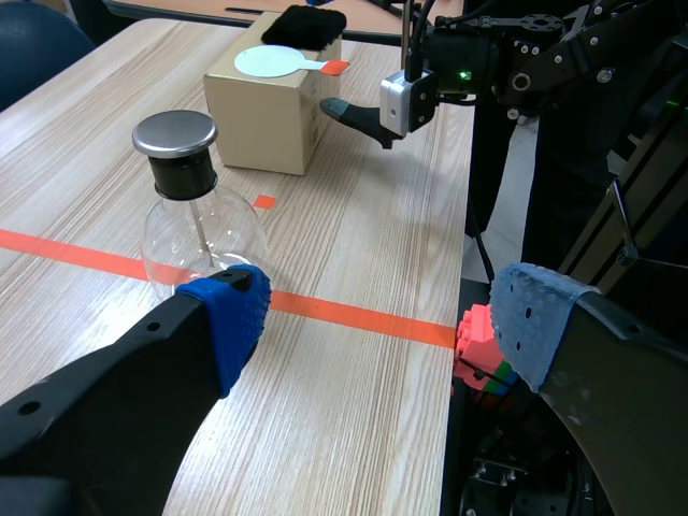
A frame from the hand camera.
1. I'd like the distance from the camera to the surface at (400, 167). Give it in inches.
19.0
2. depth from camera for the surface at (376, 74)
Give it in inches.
24.5
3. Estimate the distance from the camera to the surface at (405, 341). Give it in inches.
13.3
